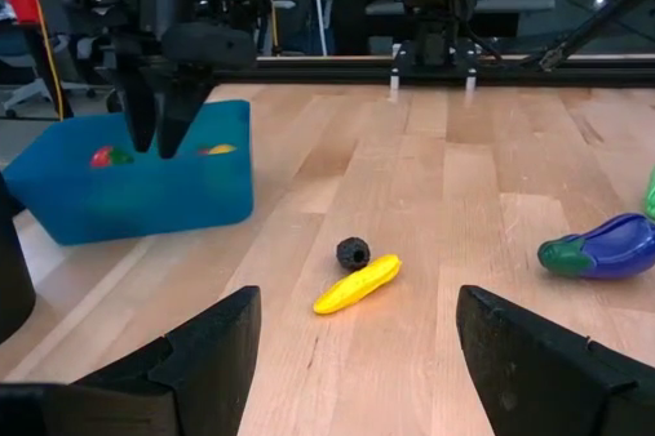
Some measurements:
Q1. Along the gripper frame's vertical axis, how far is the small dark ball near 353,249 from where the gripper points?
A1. Down: 1.9 inches

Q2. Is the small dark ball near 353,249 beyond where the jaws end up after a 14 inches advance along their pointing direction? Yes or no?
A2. No

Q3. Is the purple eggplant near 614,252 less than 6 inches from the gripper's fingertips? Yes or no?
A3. No

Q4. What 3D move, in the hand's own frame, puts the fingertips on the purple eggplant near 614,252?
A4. Right: 6.6 inches, down: 1.5 inches and forward: 5.3 inches

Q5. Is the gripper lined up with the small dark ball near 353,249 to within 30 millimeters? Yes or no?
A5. No

